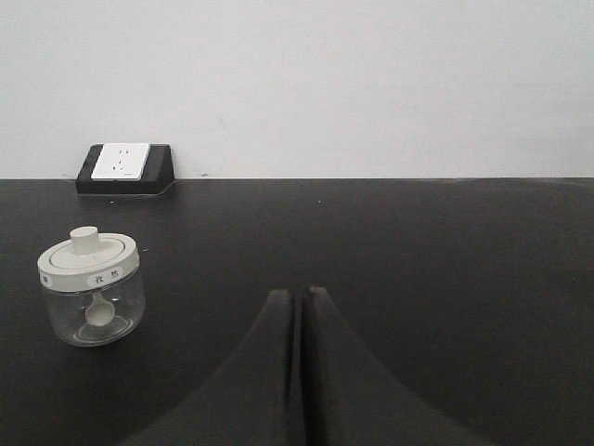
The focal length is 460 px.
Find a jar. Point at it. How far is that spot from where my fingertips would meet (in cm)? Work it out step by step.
Where the fingertips would meet: at (297, 322), depth: about 12.0 cm
Jar: at (91, 288), depth: about 37.8 cm
Ahead = object depth - fingertip depth = 37.8 - 12.0 = 25.8 cm
Right of the fingertips: about -16.8 cm
Down from the fingertips: about 3.6 cm
Total distance = sqrt(ahead^2 + right^2 + down^2) = sqrt(25.8^2 + (-16.8)^2 + 3.6^2) = 31.0 cm
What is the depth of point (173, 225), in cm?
67.7
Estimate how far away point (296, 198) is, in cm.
77.1
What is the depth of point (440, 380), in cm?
37.5
